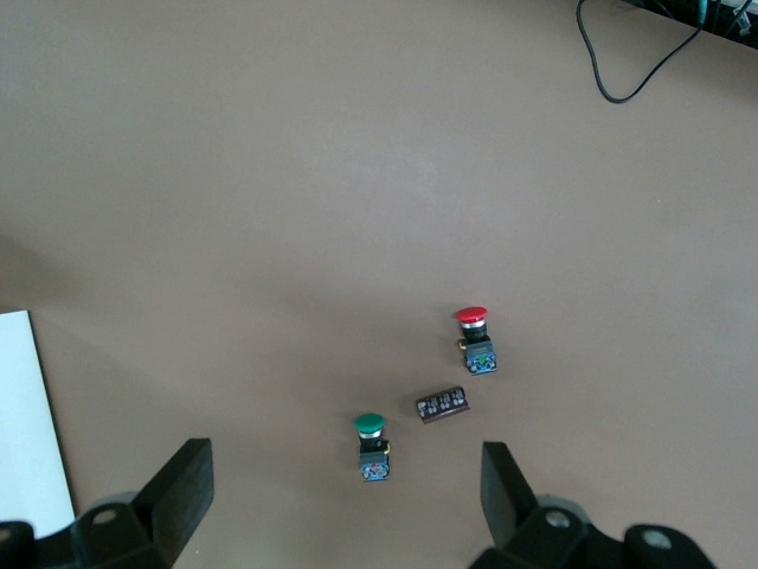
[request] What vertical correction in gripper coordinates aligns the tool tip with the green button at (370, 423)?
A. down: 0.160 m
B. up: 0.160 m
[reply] A. down: 0.160 m
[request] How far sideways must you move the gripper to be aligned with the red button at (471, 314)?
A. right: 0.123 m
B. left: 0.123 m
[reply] A. right: 0.123 m
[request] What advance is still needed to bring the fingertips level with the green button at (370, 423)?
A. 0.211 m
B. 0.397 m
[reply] B. 0.397 m
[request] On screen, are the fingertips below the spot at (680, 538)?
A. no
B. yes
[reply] A. no
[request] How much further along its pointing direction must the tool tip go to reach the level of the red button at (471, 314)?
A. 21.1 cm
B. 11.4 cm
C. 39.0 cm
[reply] C. 39.0 cm
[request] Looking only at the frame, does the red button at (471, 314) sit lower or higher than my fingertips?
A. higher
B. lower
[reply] A. higher
